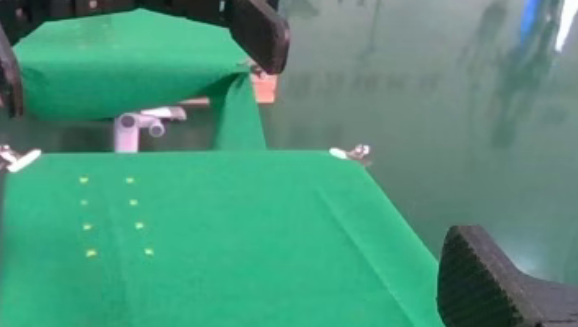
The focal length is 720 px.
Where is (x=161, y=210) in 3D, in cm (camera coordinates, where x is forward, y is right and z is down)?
(100.4, -18.3, 6.7)

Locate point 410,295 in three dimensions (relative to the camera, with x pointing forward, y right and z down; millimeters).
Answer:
(906, 145, 164)

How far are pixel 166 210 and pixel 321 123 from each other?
1699 mm

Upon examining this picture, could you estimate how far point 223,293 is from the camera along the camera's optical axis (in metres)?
0.863

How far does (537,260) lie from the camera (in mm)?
2070

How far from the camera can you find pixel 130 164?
3.647 ft

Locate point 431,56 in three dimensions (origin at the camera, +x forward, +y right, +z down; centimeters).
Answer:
(331.5, 60.6, -46.6)

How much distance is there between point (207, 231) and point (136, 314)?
19.6 centimetres

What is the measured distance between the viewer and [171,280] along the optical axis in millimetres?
874

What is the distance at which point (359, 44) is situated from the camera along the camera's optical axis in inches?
132.16

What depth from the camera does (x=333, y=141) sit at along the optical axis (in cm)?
256.1

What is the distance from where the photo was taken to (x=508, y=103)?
2.948 m

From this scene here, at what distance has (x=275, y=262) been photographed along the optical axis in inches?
36.75

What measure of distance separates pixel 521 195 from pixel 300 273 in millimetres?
1603

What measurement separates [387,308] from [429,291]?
0.225 ft

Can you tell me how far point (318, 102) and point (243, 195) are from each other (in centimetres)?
177.7

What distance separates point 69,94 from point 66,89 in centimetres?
1.3

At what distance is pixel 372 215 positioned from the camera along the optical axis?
105.7cm
